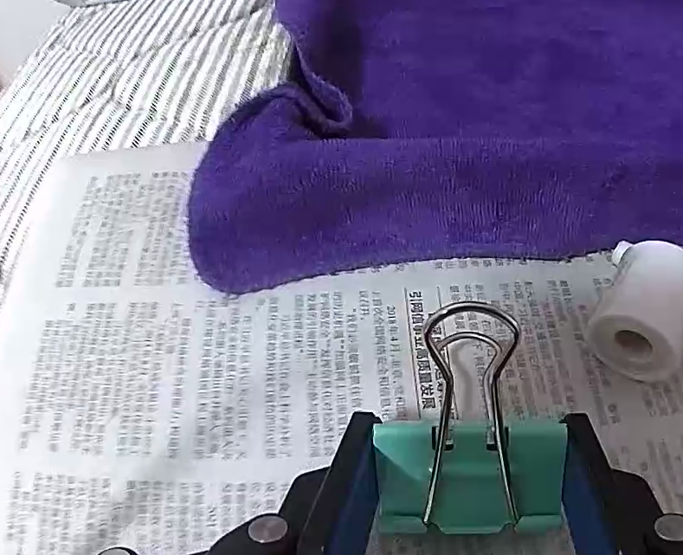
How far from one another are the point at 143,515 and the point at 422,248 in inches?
4.48

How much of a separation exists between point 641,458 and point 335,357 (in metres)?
0.091

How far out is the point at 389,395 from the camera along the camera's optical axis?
0.143m

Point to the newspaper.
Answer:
[200,350]

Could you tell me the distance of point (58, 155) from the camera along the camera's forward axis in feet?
0.737

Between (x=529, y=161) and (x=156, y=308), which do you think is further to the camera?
(x=156, y=308)

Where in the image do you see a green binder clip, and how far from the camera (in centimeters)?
[468,484], 10.3 centimeters

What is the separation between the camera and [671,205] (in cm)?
15.0

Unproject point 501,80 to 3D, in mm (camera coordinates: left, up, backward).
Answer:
(-68, 89, -220)

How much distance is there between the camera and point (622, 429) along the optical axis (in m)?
0.128

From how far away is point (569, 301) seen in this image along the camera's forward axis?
156mm

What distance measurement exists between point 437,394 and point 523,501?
0.045 m

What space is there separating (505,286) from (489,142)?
0.046 metres

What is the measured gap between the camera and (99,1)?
32.5 cm

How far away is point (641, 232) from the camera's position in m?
0.158

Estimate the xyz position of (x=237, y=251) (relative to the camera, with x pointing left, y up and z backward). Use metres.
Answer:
(0.032, 0.008, -0.160)

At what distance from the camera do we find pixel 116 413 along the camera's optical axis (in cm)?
14.4

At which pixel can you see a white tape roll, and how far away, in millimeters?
(641, 308), 123 millimeters

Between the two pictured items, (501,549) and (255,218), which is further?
(255,218)
